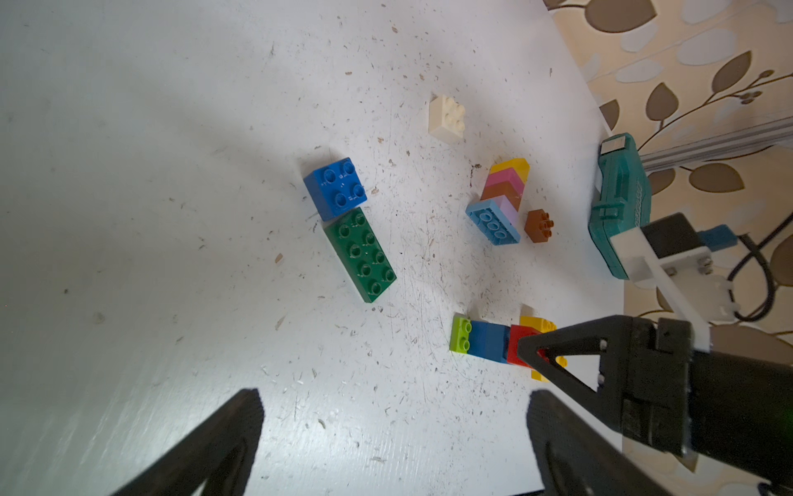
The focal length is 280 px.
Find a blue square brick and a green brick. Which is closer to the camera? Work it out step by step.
Blue square brick: at (488, 338), depth ≈ 26.4 cm
Green brick: at (351, 234), depth ≈ 20.4 cm
Depths: 20.4 < 26.4
Closer: green brick
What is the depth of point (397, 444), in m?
0.227
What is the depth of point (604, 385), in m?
0.170
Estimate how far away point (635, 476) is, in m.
0.059
